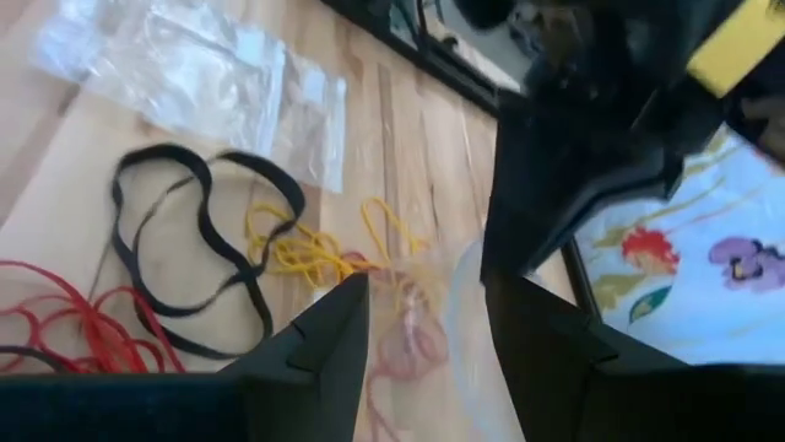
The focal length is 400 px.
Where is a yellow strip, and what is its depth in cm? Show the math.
Pixel: (748, 36)
Edges: (721, 26), (757, 62)
Span in the image = sqrt((757 - 721)**2 + (62 - 26)**2) = 51 px
Physical span ~ 1.7 cm
Depth = focal length * physical span / span in the image = 400 * 1.7 / 51 = 13.3 cm
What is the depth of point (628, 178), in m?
0.142
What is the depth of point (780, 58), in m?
0.123
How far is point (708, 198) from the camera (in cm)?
114.4
